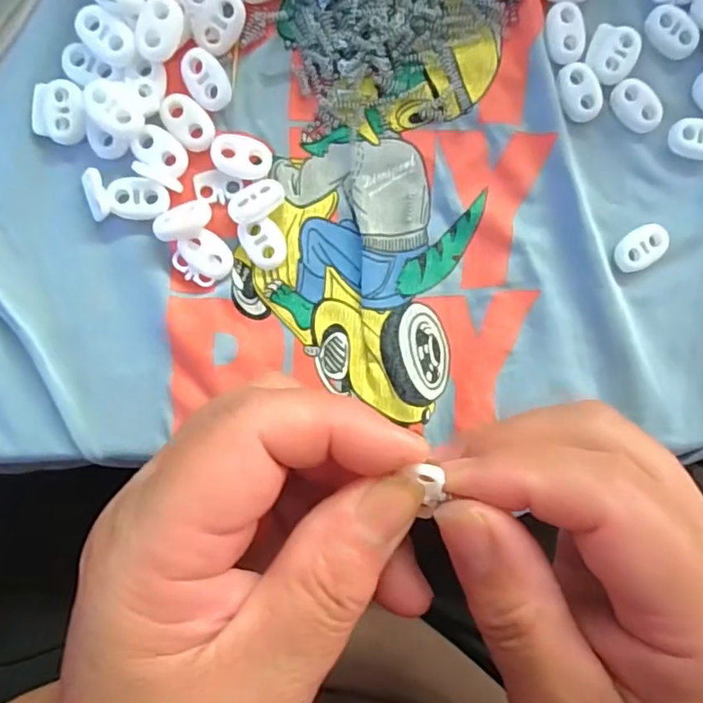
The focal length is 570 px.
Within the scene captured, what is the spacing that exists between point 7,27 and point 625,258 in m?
0.250

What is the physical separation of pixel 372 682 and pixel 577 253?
0.199 metres

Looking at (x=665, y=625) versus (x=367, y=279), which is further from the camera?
(x=367, y=279)

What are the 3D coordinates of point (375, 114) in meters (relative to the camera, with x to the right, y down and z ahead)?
(0.010, -0.092, 0.227)

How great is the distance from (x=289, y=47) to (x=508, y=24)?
86mm

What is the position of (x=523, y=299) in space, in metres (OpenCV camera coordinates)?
(0.070, -0.021, 0.231)

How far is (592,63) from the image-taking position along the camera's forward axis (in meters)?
0.227

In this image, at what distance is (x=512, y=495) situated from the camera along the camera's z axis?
0.125 metres

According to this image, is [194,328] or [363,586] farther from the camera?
[194,328]

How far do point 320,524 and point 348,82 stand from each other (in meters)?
0.172

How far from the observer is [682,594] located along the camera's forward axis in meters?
0.114

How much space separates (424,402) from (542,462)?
10.3 centimetres

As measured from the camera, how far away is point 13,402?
0.735 feet

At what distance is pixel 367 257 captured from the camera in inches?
8.97

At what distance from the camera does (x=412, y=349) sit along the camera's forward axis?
0.748ft

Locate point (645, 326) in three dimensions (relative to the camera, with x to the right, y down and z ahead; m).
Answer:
(0.122, -0.010, 0.235)

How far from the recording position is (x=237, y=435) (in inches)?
4.58

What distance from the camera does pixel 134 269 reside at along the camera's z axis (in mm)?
223

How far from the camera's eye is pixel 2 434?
0.224 metres

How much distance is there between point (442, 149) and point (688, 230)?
0.348 feet

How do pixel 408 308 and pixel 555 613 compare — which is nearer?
pixel 555 613
